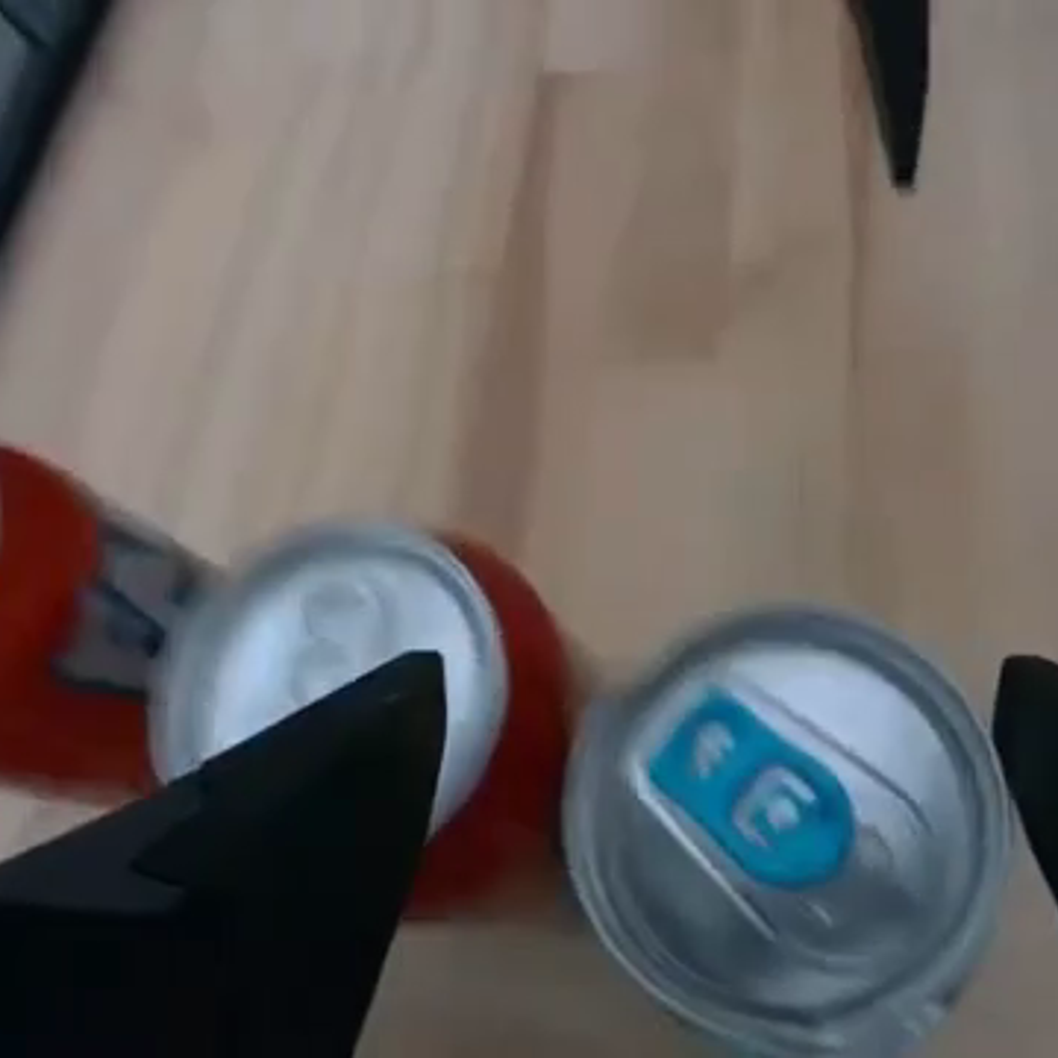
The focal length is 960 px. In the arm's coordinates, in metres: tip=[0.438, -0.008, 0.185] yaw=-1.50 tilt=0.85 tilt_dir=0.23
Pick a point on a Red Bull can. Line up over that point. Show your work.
Red Bull can: at (786, 809)
Going straight down, the gripper lands at: (740, 726)
Offset right in the picture ≈ 0.005 m
Offset up in the picture ≈ -0.009 m
Picture right, in the arm's axes = (cos(yaw), sin(yaw)) = (cos(-1.50), sin(-1.50)) = (0.071, -0.997)
Picture up, in the arm's axes = (-sin(yaw), cos(yaw)) = (0.997, 0.071)
Move = offset right · picture right + offset up · picture up = 0.005 · (0.071, -0.997) + (-0.009) · (0.997, 0.071) = (-0.009, -0.006) m
Goal = tip + move = (0.438, -0.008) + (-0.009, -0.006) = (0.429, -0.014) m
Length of the move = √((-0.009)² + (-0.006)²) = 0.011 m
Lined up before the move (within 0.02 m)? 0.011 < 0.02, so yes
